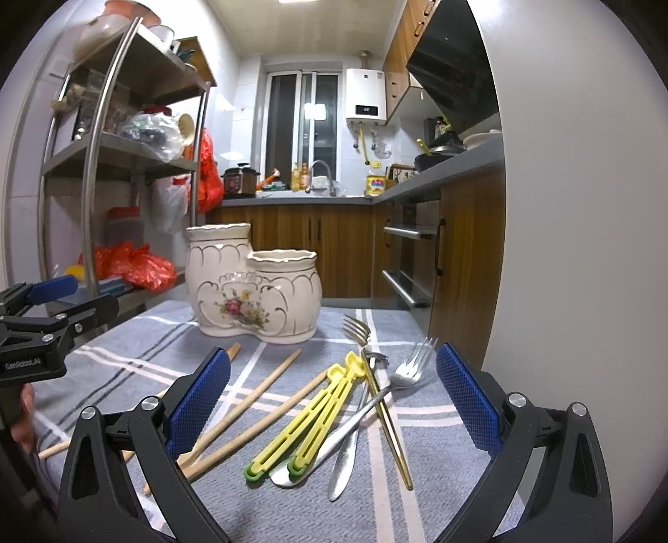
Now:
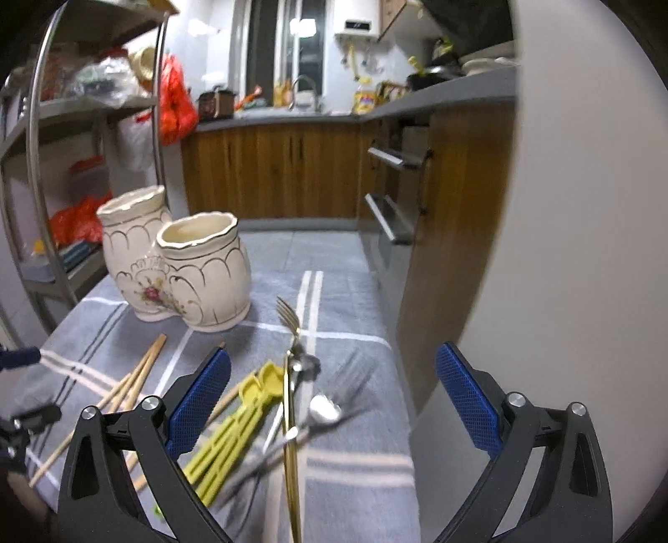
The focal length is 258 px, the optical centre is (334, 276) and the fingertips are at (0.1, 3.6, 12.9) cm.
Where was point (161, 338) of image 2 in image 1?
[236, 346]
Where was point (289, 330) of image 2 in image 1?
[355, 341]
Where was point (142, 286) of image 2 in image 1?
[225, 298]
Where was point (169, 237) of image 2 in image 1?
[263, 256]
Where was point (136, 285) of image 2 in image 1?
[219, 296]
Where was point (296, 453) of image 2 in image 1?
[387, 410]
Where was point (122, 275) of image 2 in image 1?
[208, 284]
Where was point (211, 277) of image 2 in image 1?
[299, 290]
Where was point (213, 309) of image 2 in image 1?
[294, 319]
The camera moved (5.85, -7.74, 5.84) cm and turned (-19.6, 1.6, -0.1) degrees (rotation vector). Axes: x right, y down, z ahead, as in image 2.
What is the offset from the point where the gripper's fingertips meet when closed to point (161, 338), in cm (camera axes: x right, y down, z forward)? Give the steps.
Match in image 1: (236, 346)
Lens distortion: too large to triangulate
Estimated depth ≈ 21.1 cm
Right of the camera ≈ -17.3 cm
Down from the camera ≈ 6.3 cm
Offset = (right, down, depth) - fingertips = (-17.3, 6.3, 21.1) - (0.1, 3.6, 12.9) = (-17.4, 2.7, 8.2) cm
Between the fingers? no
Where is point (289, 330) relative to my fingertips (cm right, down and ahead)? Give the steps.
Match in image 1: (355, 341)
Lens distortion: small
With the camera's turn undone = (355, 341) rotated by (19.6, -1.6, 0.1) degrees = (347, 251)
Parallax in y = 251 - 330 = -79 px
Pixels from centre = 251 - 276 = -25 px
Depth = (focal length · move down - pixels from centre · move ahead) / parallax = (258 · (-7.74) - (-25) · 5.84) / (-79) = (-1996.92 - (-146)) / (-79) = -1850.92 / (-79) = 23.4 cm
Right of the camera = (x - centre x) · depth / focal length = (289 - 334) · 23.4 / 258 = -4.1 cm
Down from the camera = (y - centre y) · depth / focal length = (330 - 276) · 23.4 / 258 = 4.9 cm
Offset = (right, down, depth) - fingertips = (-4.1, 4.9, 23.4) - (0.1, 3.6, 12.9) = (-4.2, 1.3, 10.5) cm
Between the fingers? no
